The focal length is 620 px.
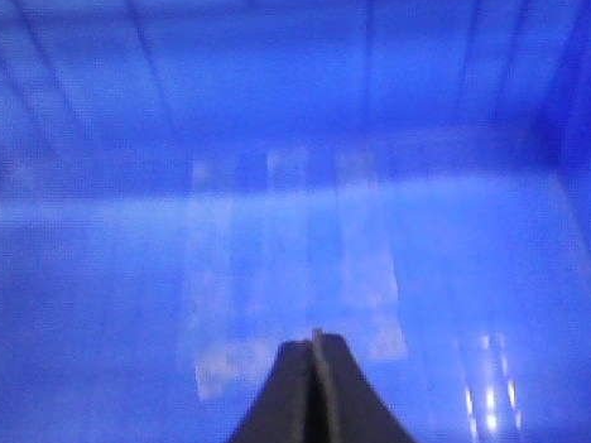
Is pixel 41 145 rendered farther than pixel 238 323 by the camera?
Yes

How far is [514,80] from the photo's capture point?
0.388m

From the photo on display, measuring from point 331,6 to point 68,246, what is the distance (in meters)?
0.224

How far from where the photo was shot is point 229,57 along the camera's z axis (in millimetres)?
370

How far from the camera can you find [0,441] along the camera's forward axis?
1.103 feet

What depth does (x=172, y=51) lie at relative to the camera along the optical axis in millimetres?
366

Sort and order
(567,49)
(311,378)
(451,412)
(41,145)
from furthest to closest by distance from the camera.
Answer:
(41,145), (567,49), (451,412), (311,378)

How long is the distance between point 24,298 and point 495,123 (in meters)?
0.325

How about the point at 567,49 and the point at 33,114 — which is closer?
the point at 567,49

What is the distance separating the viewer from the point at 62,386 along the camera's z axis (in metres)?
0.352

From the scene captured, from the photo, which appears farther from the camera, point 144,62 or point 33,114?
point 33,114

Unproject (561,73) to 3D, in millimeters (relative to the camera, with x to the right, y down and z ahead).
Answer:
(163, -91, 378)

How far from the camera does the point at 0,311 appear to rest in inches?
15.04

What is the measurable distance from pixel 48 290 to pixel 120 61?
147mm

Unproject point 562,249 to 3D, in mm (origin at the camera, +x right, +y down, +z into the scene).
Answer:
(162, 17, 374)

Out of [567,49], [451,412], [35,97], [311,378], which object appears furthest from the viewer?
[35,97]

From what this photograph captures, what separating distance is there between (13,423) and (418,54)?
1.016 ft

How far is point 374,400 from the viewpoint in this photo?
9.0 centimetres

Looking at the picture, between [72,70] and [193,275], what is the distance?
5.66 inches

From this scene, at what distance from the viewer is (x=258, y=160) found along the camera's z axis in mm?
430

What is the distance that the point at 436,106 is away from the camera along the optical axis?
40.7 centimetres

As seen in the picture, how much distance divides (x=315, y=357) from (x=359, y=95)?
0.314 metres

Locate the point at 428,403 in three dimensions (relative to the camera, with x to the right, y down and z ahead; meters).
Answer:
(0.072, 0.098, 0.333)
